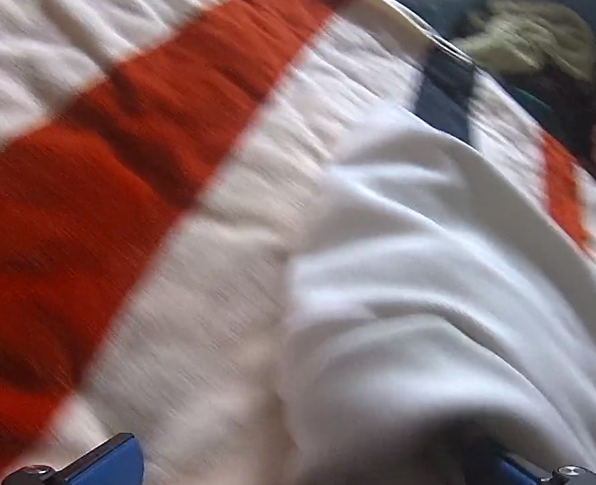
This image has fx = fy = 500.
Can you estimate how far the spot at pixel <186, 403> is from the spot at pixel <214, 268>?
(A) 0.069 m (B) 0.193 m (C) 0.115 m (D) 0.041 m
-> (A) 0.069 m
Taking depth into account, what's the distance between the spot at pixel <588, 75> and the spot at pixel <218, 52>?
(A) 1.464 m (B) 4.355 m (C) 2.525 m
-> (A) 1.464 m
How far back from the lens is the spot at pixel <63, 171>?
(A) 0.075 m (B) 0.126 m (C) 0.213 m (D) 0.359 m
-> (C) 0.213 m
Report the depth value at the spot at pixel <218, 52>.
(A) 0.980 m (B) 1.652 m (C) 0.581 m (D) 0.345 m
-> (D) 0.345 m
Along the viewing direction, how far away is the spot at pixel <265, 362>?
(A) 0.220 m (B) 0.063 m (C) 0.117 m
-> (A) 0.220 m
